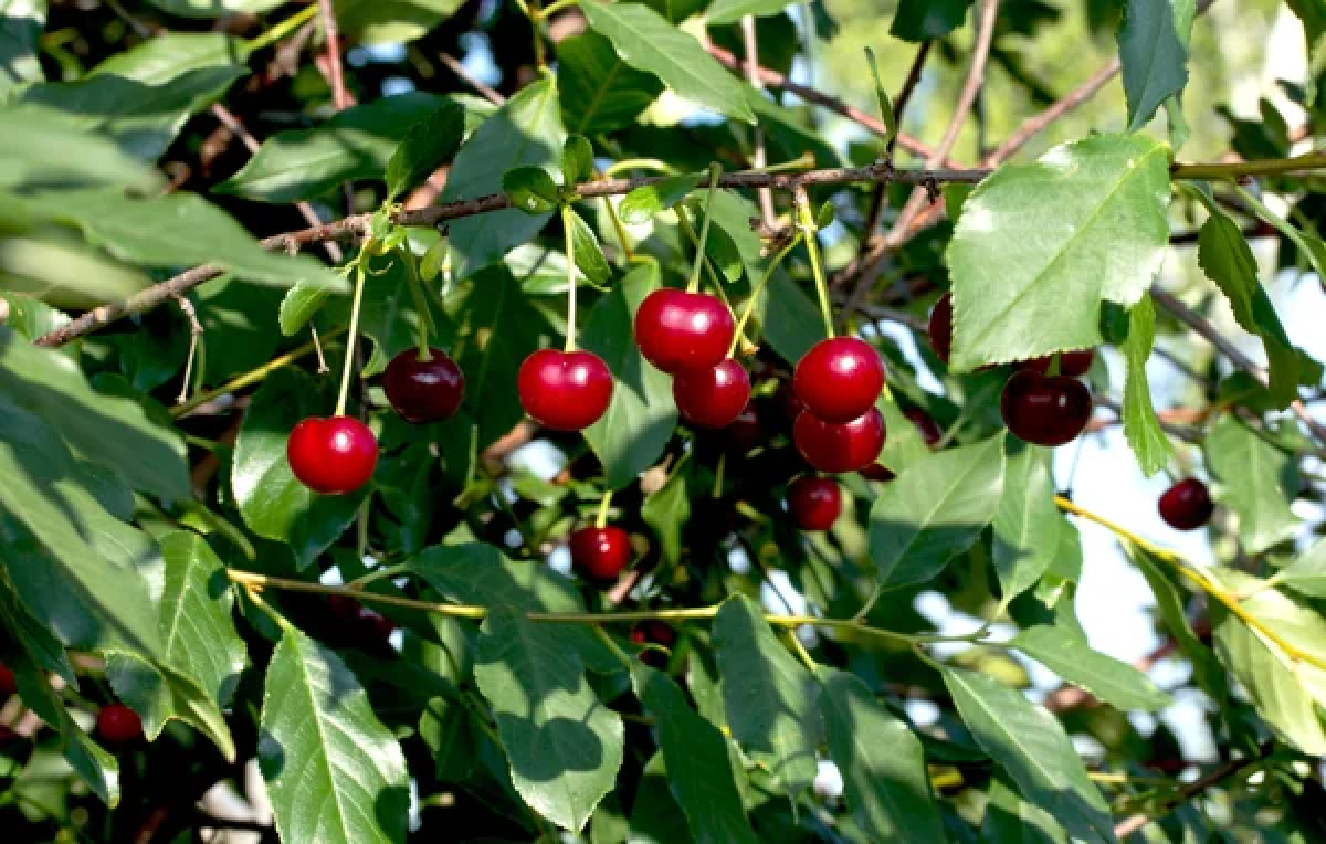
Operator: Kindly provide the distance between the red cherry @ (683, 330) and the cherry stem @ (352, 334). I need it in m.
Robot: 0.070
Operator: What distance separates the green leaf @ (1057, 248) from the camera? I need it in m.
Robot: 0.396
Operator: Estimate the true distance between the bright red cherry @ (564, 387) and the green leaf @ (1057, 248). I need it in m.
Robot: 0.121
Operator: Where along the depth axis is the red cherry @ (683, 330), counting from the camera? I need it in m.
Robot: 0.455
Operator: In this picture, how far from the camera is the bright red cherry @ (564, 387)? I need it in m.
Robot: 0.472
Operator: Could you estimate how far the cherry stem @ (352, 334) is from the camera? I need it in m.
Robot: 0.463
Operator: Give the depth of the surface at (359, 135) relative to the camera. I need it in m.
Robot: 0.544
